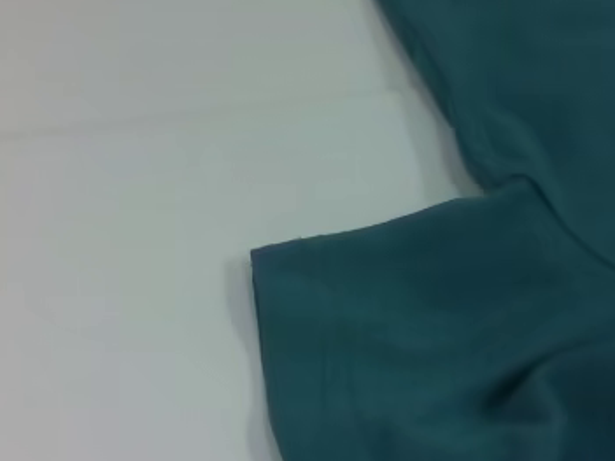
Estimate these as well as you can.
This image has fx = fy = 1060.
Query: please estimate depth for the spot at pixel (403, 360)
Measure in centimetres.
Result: 27.0 centimeters
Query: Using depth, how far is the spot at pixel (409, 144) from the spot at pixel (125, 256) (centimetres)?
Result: 9.8 centimeters
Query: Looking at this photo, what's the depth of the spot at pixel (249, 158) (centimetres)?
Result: 32.9 centimeters
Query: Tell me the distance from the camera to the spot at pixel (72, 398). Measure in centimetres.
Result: 25.9 centimeters
